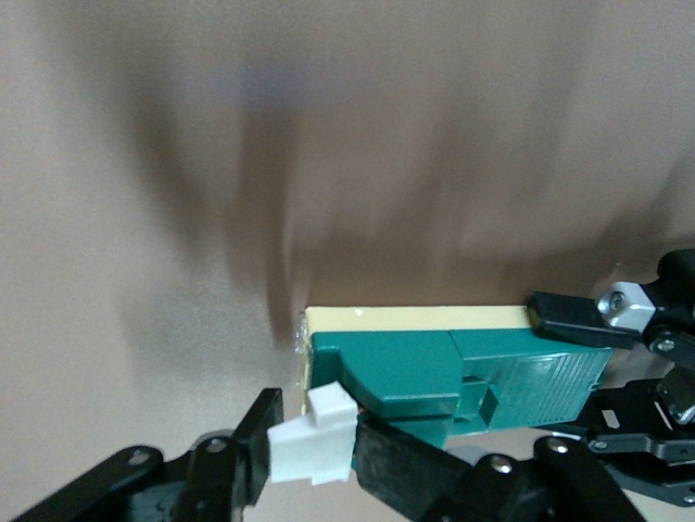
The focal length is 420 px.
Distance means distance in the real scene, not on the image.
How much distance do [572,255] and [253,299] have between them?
0.424 feet

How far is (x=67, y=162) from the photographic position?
124 millimetres

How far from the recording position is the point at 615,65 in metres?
0.135

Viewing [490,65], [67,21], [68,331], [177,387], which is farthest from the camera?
[177,387]

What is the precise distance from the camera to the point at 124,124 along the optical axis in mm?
121

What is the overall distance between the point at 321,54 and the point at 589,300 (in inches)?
5.35

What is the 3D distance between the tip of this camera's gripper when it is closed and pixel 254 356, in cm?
3.6

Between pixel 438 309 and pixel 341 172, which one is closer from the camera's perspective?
pixel 341 172

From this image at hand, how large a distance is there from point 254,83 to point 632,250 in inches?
6.43

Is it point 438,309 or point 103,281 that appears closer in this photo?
point 103,281

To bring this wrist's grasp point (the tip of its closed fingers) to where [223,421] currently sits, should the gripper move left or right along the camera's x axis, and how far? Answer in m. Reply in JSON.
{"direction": "left", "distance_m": 0.046}

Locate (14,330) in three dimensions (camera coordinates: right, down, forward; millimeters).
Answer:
(-119, 24, 148)

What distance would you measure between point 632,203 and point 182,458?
183 millimetres

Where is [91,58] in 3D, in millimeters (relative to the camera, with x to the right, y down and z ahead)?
(-70, -55, 112)

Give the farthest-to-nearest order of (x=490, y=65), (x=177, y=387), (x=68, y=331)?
(x=177, y=387) → (x=68, y=331) → (x=490, y=65)

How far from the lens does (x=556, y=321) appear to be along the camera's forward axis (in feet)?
0.516

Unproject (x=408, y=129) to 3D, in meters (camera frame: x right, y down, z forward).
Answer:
(0.019, -0.043, 0.135)

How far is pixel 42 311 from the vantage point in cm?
14.6

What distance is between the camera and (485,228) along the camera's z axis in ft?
0.520

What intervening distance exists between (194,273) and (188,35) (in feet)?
0.246

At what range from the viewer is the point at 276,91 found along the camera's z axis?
4.86 inches

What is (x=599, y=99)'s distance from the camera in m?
0.140

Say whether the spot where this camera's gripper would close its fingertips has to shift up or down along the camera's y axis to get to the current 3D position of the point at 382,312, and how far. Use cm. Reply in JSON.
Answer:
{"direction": "up", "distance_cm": 4.0}

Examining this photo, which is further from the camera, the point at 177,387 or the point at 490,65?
the point at 177,387

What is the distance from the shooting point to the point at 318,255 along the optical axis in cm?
15.2

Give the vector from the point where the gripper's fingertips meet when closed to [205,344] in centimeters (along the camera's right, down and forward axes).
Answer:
(-4.6, -2.8, 0.0)

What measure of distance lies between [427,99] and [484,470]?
10.7cm
